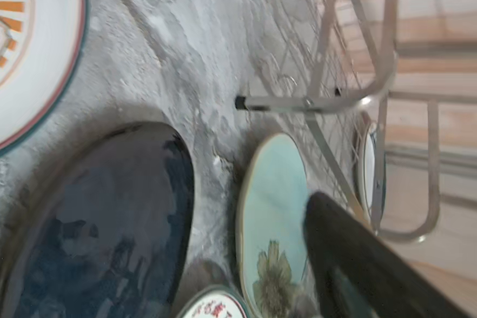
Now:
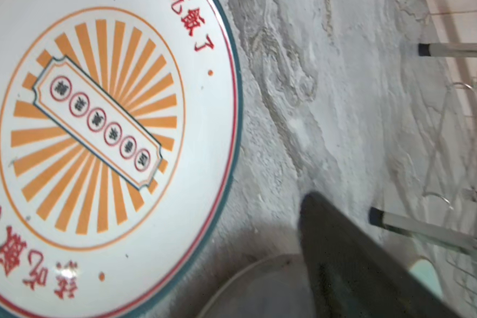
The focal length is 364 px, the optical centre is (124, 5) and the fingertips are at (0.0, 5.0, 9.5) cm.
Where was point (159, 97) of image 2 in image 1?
out of view
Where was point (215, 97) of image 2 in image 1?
out of view
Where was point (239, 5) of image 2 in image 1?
out of view
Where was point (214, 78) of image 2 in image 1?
out of view
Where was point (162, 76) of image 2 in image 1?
out of view
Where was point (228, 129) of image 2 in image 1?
[75, 14]
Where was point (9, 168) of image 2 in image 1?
out of view
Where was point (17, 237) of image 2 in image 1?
out of view
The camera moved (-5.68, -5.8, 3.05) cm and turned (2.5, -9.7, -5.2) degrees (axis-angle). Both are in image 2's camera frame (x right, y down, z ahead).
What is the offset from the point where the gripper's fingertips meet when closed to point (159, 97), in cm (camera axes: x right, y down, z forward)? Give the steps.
In image 1: out of view, so can't triangulate
Depth by eye ≈ 21.4 cm
Right of the camera ≈ 2.0 cm
Down from the camera ≈ 5.1 cm
Offset = (right, down, depth) − fingertips = (2.0, 5.1, 21.4) − (0.0, 5.0, 9.5) = (2.0, 0.1, 11.9) cm
Between the fingers? no
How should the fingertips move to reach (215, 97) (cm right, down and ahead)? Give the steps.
In image 1: out of view, so can't triangulate
Depth by eye ≈ 23.1 cm
Right of the camera ≈ 5.8 cm
Down from the camera ≈ 5.4 cm
Offset = (right, down, depth) − fingertips = (5.8, 5.4, 23.1) − (0.0, 5.0, 9.5) = (5.8, 0.4, 13.6) cm
Between the fingers? no
